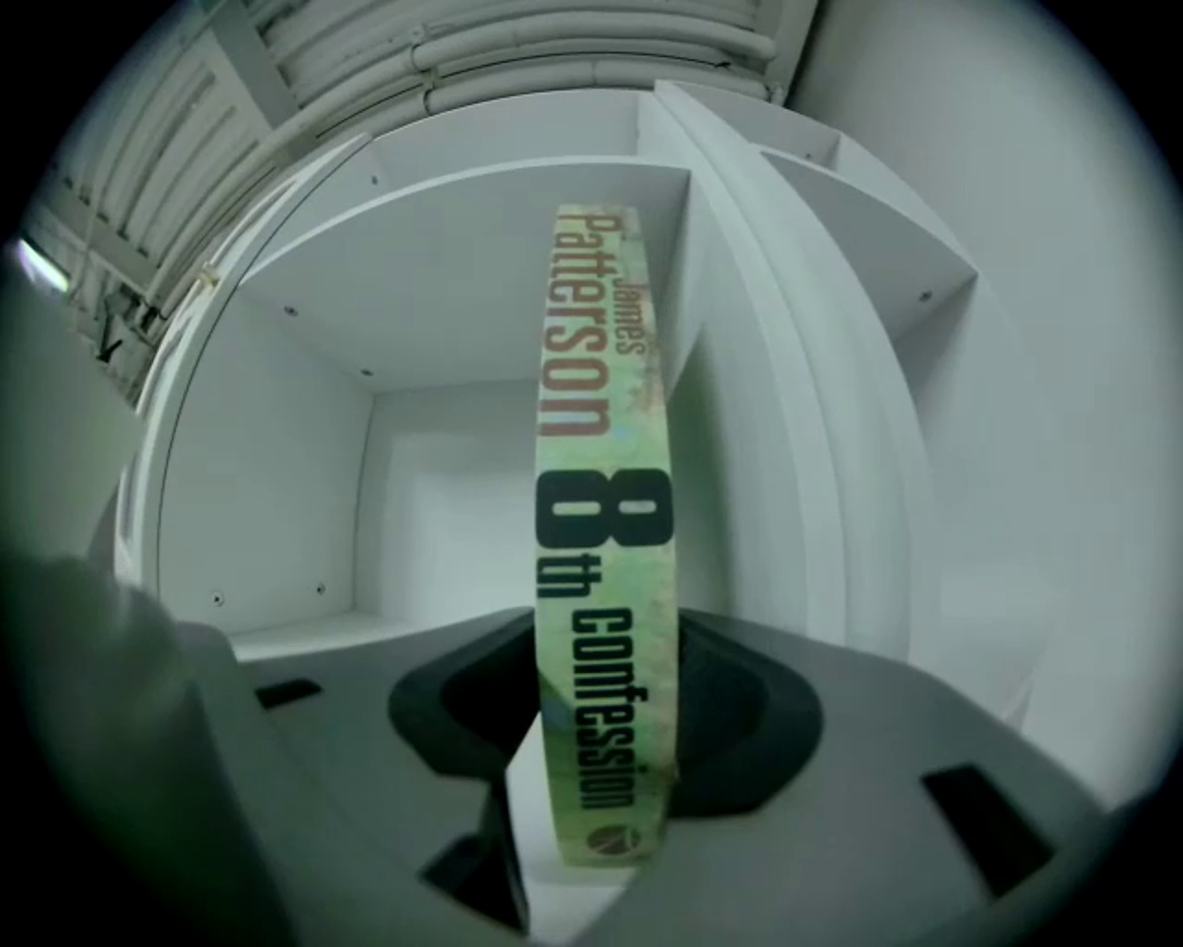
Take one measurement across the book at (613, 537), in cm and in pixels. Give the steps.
True span ≈ 4.1 cm
Edges: (536, 537), (673, 537)
Span in pixels = 673 - 536 = 137 px
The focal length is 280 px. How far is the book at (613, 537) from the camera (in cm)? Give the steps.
Distance = focal length · true span / span in pixels = 280 · 4.1 / 137 = 8.4 cm
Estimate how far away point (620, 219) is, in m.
0.106
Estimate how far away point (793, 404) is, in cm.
7.4
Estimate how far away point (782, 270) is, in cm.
7.9
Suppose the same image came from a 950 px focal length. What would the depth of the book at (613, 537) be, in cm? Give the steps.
Distance = focal length · true span / span in pixels = 950 · 4.1 / 137 = 28.4 cm
